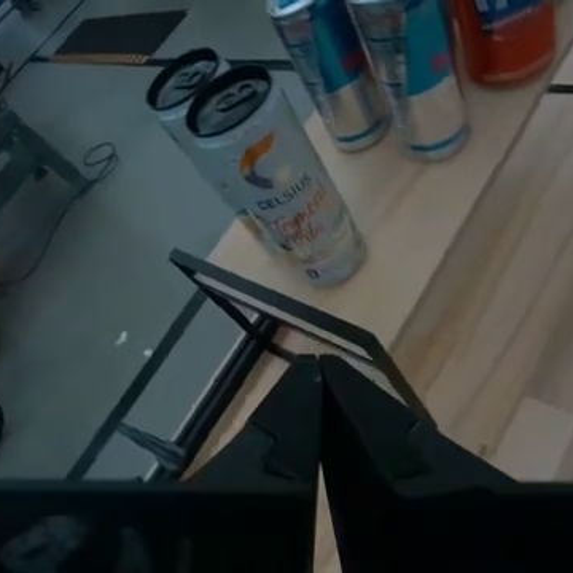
- Which direction, as seen by the camera, would carry the red can at column 505, row 26 toward the blue-tabbed can at column 403, row 26 rather than away from it: right or left?
a. right b. left
- b. left
- Does the red can at column 505, row 26 come before or after the image centre in a right-to-left scan?
a. after b. before
- b. before
- Would the left-right distance between the blue-tabbed can at column 403, row 26 and the silver can at column 244, row 124 start shrinking if the blue-tabbed can at column 403, row 26 rolled toward the right of the picture?
a. no b. yes
- a. no
